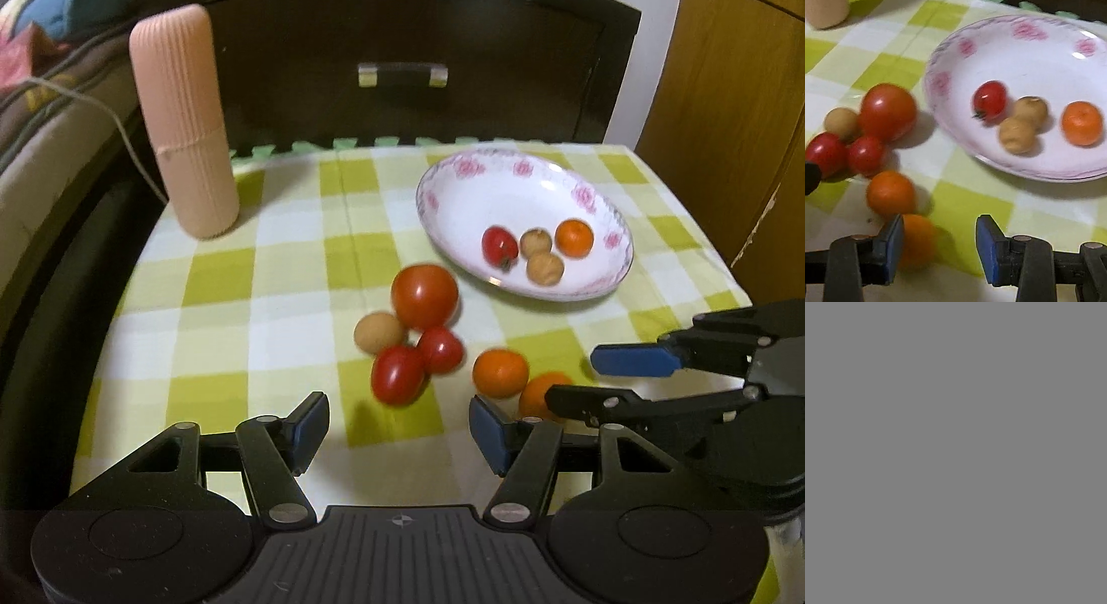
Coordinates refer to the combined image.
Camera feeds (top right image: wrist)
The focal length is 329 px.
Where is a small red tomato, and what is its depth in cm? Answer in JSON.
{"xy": [990, 100], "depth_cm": 23.4}
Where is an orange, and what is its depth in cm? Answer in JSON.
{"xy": [1081, 123], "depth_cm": 21.6}
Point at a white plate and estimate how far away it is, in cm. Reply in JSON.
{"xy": [1102, 60], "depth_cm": 26.6}
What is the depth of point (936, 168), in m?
0.24
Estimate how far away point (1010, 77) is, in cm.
27.9
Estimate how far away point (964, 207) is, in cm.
21.5
